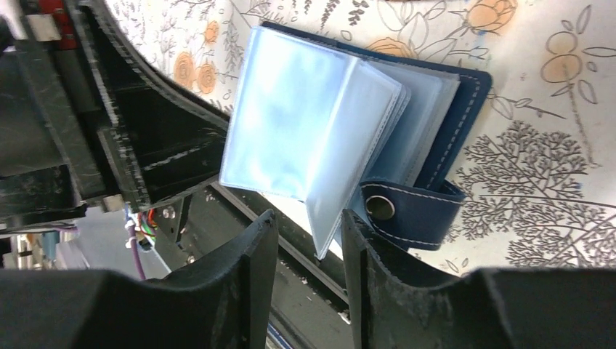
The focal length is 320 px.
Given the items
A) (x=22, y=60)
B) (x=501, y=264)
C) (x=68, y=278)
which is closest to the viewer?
(x=68, y=278)

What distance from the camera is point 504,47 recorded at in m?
0.14

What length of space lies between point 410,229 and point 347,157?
3.9 centimetres

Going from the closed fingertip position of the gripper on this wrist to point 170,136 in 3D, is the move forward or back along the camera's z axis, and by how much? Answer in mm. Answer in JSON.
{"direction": "forward", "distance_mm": 20}

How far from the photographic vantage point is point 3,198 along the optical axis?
0.25 meters

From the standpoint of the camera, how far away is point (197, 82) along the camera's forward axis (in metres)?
0.29

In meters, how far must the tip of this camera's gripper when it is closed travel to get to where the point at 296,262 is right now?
0.10

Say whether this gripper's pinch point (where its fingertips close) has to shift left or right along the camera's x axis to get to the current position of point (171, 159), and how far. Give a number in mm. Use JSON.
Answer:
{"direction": "left", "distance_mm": 76}

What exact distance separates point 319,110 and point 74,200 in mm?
275

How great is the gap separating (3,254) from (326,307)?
1.38 meters

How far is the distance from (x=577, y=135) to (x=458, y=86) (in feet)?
0.17

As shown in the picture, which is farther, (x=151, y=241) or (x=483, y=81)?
(x=151, y=241)

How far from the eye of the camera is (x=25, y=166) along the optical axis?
0.484ft

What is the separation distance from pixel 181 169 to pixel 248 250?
0.348 ft

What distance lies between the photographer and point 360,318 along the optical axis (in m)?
0.10

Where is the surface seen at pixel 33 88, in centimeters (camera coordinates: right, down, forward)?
(-11.2, -3.6, 12.5)

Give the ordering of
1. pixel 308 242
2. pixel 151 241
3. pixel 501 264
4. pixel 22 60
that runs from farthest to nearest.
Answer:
1. pixel 151 241
2. pixel 308 242
3. pixel 501 264
4. pixel 22 60

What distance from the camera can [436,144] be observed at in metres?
0.14

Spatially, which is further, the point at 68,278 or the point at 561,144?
the point at 561,144

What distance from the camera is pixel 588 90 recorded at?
122mm

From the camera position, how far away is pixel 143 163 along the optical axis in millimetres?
160

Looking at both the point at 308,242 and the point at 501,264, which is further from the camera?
the point at 308,242

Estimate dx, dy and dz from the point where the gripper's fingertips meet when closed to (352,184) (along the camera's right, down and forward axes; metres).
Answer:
(0.018, -0.016, -0.017)

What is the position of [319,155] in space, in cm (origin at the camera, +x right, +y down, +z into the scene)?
(0.4, -1.0, 14.4)

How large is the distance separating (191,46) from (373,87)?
0.24 m

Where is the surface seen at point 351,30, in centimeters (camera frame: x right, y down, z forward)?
(2.4, -8.8, 18.5)

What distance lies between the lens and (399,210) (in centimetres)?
12.5
